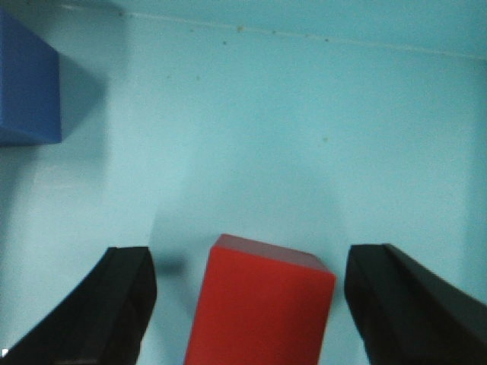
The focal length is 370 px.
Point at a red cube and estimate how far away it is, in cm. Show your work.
Position in the image: (259, 304)
Opposite edges: (198, 297), (325, 326)
Span in the image = sqrt((325 - 198)^2 + (326 - 297)^2) = 130 px
Physical span ≈ 3.7 cm
Depth = focal length * physical span / span in the image = 370 * 3.7 / 130 = 10.5 cm
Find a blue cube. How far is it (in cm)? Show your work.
Position in the image: (26, 84)
Opposite edges: (30, 30), (30, 145)
Span in the image = 145 - 30 = 115 px
Physical span ≈ 4.0 cm
Depth = focal length * physical span / span in the image = 370 * 4.0 / 115 = 12.9 cm
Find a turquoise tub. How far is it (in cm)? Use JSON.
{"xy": [265, 115], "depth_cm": 14.7}
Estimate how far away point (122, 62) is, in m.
0.148
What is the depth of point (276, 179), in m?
0.146
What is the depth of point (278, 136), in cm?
14.7
